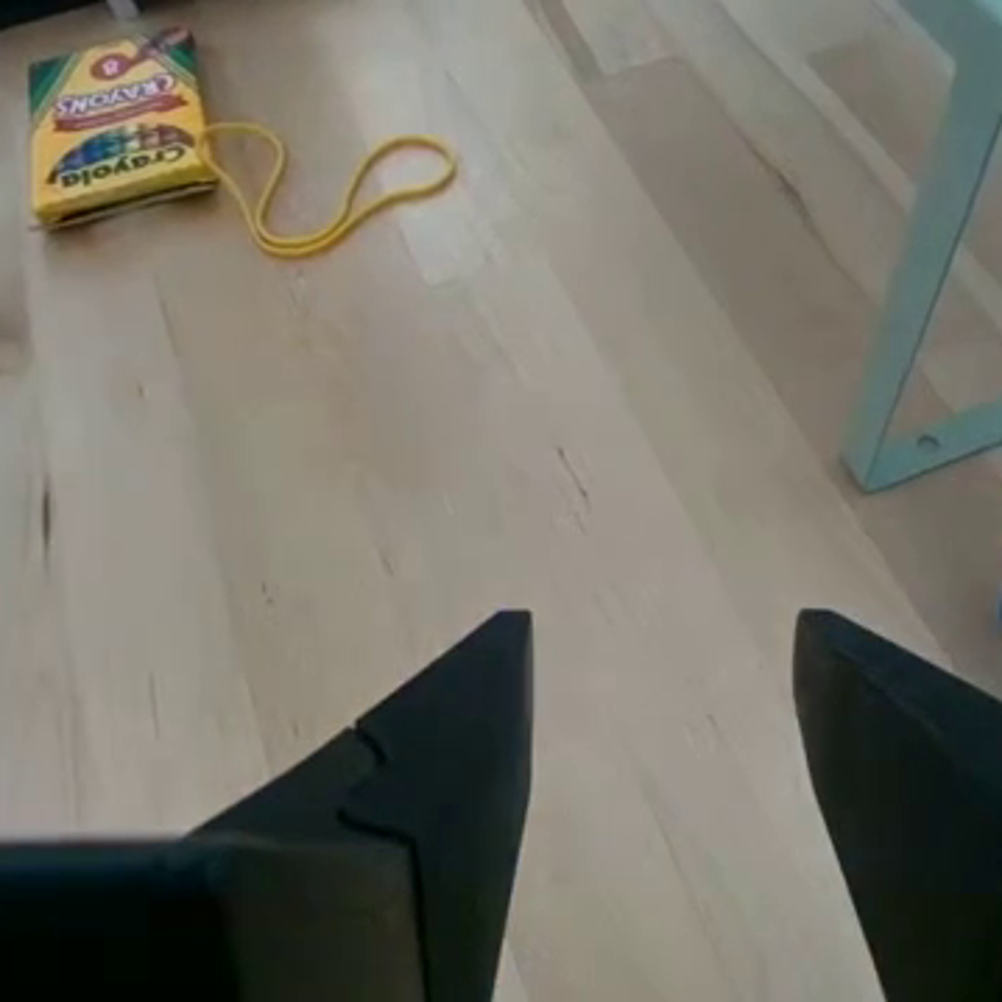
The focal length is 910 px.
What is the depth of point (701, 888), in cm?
23.1
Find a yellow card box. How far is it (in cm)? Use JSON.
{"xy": [113, 93], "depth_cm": 38.6}
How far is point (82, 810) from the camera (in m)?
0.249
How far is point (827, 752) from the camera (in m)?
0.096
